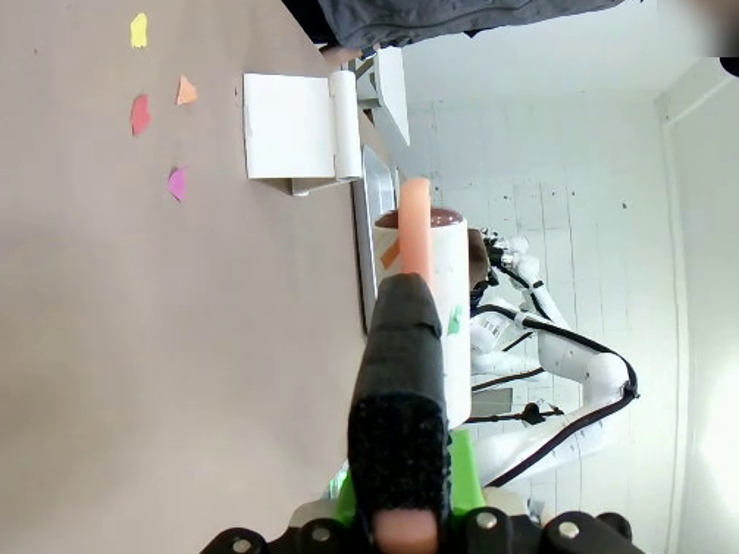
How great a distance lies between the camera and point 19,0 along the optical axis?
196 mm

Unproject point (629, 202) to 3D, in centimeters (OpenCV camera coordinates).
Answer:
(201.2, -62.5, 377.9)

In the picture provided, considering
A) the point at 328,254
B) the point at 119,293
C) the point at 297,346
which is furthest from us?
the point at 328,254

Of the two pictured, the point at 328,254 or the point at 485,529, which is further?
the point at 328,254

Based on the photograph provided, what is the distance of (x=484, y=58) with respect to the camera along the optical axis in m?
3.539

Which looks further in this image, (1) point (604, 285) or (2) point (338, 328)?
(1) point (604, 285)

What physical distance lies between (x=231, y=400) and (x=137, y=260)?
5.98 inches

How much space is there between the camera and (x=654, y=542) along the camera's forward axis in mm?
3576

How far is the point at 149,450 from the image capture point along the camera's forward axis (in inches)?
11.41

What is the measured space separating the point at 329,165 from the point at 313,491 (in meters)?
0.361

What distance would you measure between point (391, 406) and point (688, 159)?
3.956m

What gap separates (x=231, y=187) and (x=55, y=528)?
0.310 metres

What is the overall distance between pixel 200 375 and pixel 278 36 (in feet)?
1.341

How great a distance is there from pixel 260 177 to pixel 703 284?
11.685 feet

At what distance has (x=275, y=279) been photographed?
52.7 centimetres

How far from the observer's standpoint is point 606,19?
2.803 metres

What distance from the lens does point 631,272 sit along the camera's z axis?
147.63 inches

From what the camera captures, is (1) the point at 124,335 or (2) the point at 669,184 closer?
(1) the point at 124,335

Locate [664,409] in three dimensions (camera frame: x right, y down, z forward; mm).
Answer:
(2305, 998, 3604)

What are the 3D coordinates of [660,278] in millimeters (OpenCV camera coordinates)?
(2234, -30, 3670)

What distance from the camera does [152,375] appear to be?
0.306 metres

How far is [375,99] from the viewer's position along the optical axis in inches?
58.30

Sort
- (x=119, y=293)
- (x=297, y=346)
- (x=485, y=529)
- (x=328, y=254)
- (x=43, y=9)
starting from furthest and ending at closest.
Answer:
(x=328, y=254) > (x=297, y=346) > (x=119, y=293) > (x=43, y=9) > (x=485, y=529)
